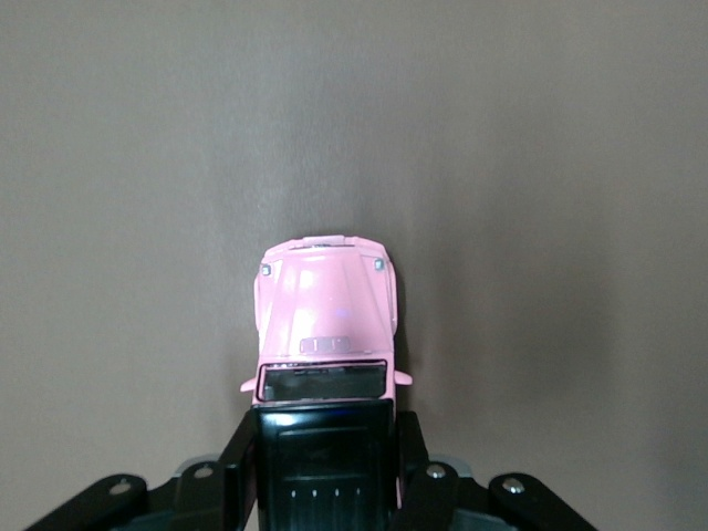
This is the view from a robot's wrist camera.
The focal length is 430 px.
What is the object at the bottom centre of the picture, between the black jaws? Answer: A pink and black toy car
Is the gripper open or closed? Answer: The gripper is partly open, with its jaws on either side of a toy car.
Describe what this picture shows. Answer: A black gripper at the bottom edge is around a pink toy car with a black roof, against a plain grey surface.
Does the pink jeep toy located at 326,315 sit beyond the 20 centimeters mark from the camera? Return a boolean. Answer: False
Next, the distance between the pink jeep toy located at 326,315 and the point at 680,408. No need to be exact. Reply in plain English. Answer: The distance is about 14 centimeters.
